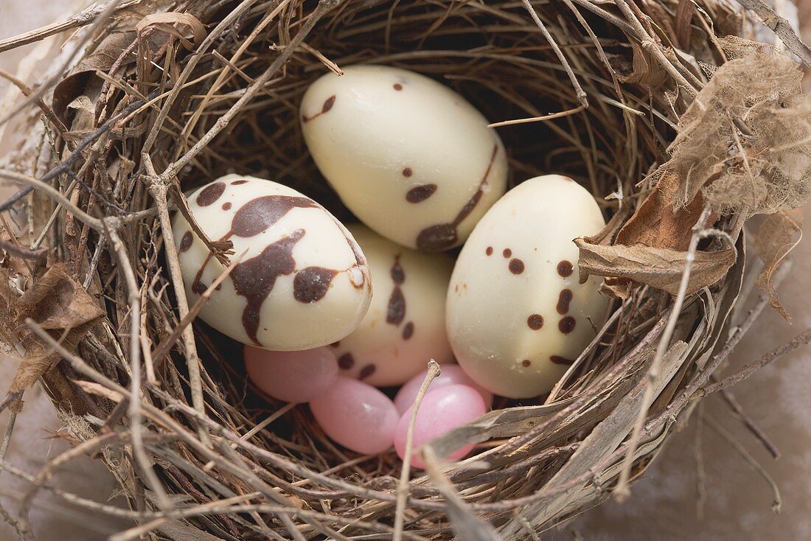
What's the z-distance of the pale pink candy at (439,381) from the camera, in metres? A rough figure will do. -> 0.24 m
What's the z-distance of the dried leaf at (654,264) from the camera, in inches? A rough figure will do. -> 8 in
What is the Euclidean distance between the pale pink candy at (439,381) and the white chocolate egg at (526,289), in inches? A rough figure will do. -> 1 in
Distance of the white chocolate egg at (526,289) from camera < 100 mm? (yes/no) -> no
